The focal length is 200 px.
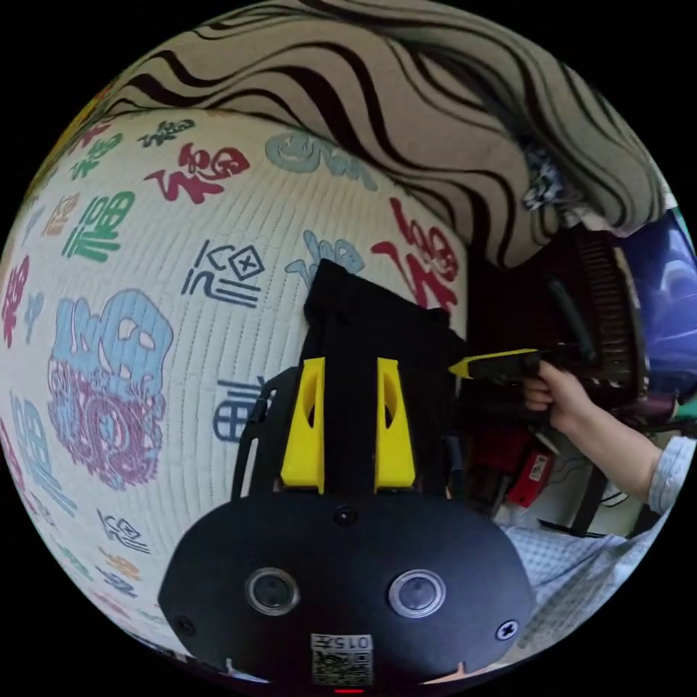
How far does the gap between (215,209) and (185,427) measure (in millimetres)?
247

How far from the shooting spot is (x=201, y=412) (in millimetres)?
168

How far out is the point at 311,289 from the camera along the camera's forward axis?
22.7cm

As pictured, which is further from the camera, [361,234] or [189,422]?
[361,234]

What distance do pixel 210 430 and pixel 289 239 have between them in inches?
9.18

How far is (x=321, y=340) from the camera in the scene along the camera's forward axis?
0.759 ft

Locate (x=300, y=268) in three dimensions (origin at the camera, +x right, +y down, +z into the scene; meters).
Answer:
(-0.060, -0.101, 0.227)

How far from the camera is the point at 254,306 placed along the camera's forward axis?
0.201m

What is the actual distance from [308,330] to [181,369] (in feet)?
0.473

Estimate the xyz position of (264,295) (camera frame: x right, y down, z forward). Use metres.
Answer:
(-0.094, -0.064, 0.206)

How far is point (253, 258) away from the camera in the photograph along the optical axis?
0.655 ft

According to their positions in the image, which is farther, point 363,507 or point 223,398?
point 223,398

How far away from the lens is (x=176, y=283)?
0.515ft

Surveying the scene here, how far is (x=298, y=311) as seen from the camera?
22.5 centimetres

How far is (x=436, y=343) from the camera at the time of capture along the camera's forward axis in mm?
325

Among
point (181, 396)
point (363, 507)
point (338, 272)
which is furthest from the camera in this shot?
point (338, 272)

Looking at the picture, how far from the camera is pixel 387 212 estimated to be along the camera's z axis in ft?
0.991

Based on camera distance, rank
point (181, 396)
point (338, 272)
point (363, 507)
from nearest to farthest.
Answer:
point (363, 507)
point (181, 396)
point (338, 272)

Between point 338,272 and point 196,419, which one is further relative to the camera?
point 338,272

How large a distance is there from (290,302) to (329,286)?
51mm

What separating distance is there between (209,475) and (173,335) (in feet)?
0.495

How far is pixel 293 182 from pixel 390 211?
172 millimetres

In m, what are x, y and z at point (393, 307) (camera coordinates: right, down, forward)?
(0.061, -0.067, 0.285)
